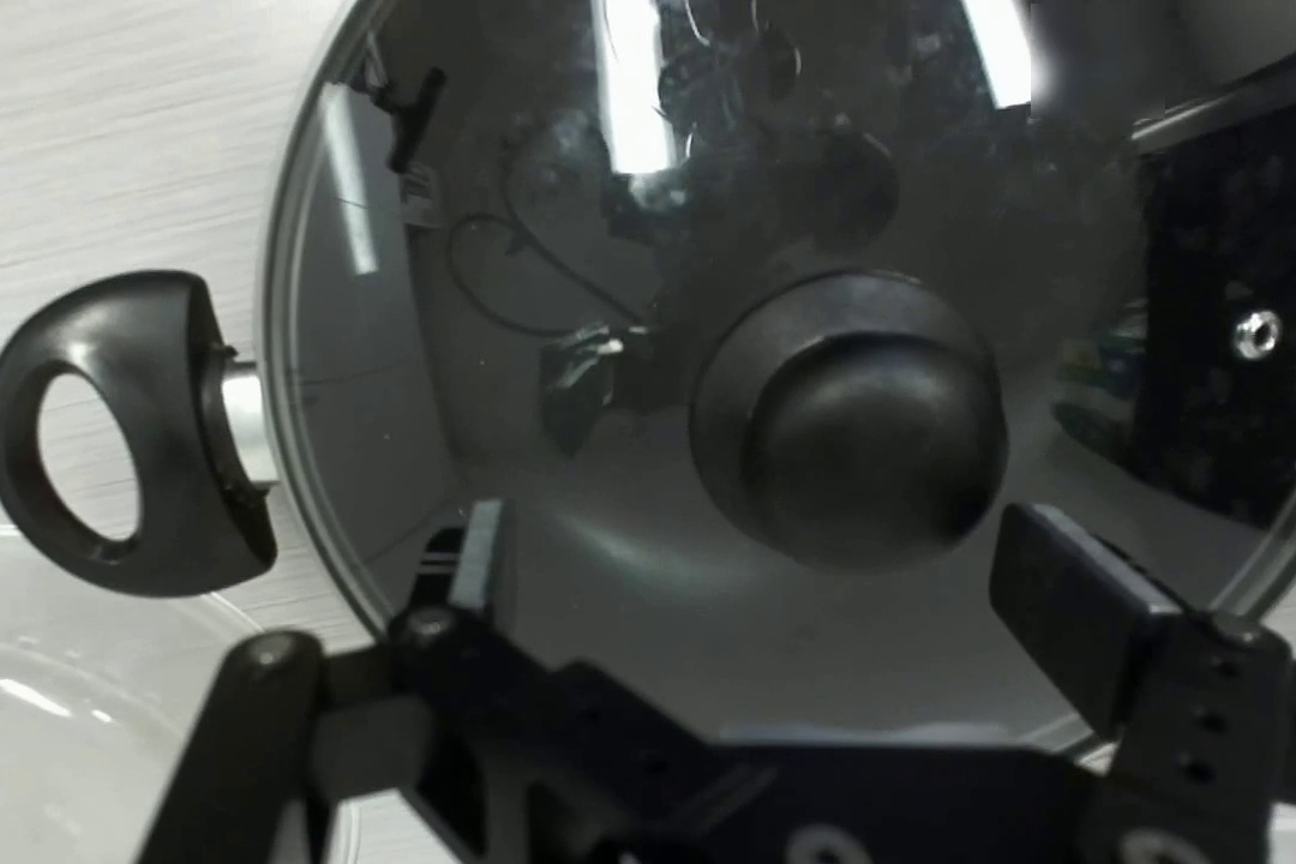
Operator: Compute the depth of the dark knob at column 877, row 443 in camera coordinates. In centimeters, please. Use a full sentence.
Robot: Seen from the camera, the dark knob at column 877, row 443 lies at a depth of 14.9 centimeters.
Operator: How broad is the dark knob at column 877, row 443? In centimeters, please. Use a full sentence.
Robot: The span of the dark knob at column 877, row 443 from edge to edge is 5.5 centimeters.
